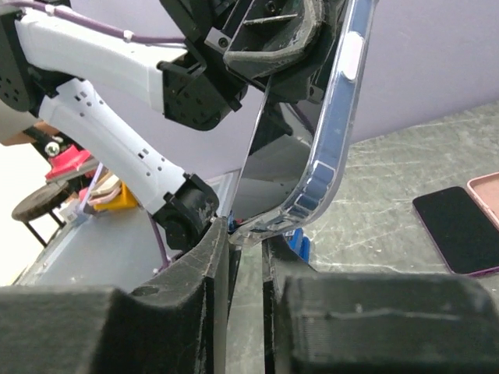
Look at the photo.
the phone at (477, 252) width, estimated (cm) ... 7.4
